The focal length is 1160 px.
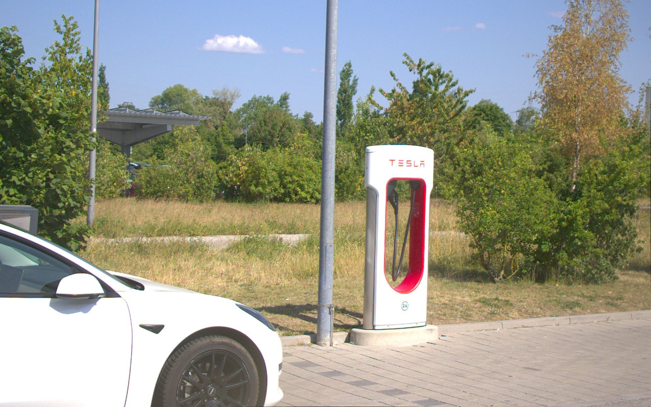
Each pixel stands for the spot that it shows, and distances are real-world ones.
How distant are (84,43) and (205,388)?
1110 inches

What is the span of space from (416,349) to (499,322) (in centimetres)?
166

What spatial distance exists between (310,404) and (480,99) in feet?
120

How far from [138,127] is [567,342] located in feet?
165

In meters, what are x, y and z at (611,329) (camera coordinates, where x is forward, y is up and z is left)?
(12.35, -1.37, -3.06)

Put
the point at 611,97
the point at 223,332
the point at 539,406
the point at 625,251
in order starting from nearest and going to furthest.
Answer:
the point at 223,332, the point at 539,406, the point at 625,251, the point at 611,97

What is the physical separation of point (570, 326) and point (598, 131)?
77.5 ft

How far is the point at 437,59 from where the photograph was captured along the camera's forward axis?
138 feet

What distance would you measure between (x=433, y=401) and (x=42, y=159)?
15.2 ft

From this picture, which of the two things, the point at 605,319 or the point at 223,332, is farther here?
the point at 605,319

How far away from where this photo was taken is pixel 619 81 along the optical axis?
35821mm

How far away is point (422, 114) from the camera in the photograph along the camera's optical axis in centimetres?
4247

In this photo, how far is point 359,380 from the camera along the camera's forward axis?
9.09 metres

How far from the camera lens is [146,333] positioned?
6.57 meters

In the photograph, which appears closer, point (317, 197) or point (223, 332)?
point (223, 332)

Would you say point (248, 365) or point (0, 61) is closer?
point (248, 365)

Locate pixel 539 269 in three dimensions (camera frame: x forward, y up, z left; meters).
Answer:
(15.13, -0.91, -2.82)

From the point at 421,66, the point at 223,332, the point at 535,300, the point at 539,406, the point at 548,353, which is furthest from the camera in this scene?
the point at 421,66

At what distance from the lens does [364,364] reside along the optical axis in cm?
983

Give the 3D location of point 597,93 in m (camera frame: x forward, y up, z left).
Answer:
(35.47, 3.21, -8.38)

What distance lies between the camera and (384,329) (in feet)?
34.7

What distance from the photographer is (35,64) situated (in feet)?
40.0

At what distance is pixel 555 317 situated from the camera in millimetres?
12551
